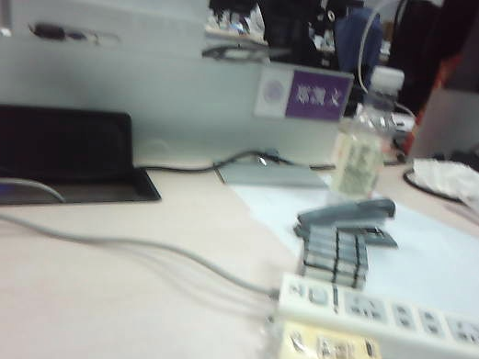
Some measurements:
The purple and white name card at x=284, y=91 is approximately 0.079 meters in width.
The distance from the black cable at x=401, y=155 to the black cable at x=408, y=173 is 0.121 meters.
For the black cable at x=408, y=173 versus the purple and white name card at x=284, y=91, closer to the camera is the purple and white name card.
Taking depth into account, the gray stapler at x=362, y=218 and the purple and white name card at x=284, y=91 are 0.290 meters apart.
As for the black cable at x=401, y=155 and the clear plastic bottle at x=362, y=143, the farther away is the black cable.
